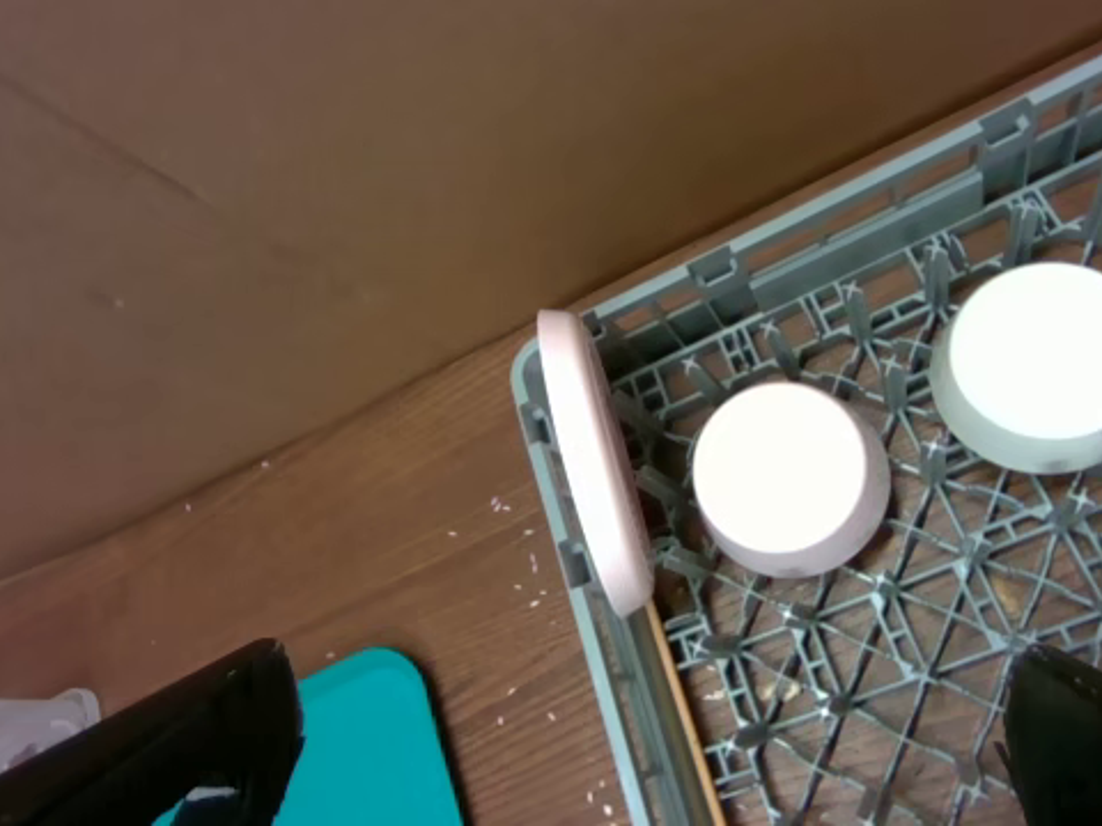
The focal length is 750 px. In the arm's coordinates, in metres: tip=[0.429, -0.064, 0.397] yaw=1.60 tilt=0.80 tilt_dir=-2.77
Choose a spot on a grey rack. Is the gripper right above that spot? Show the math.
Grey rack: pixel (910, 668)
Spot straight below the gripper: (863, 656)
Offset right in the image ≈ 0.026 m
Offset up in the image ≈ -0.007 m
Image right, in the arm's axes = (cos(yaw), sin(yaw)) = (cos(1.60), sin(1.60)) = (-0.029, 1.000)
Image up, in the arm's axes = (-sin(yaw), cos(yaw)) = (-1.000, -0.029)
Move = offset right × image right + offset up × image up = 0.026 × (-0.029, 1.000) + (-0.007) × (-1.000, -0.029) = (0.006, 0.026) m
Goal = tip + move = (0.429, -0.064) + (0.006, 0.026) = (0.435, -0.038) m
Length of the move = √(0.006² + 0.026²) = 0.027 m
Lined up (within 0.02 m)? 0.027 ≥ 0.02, so no
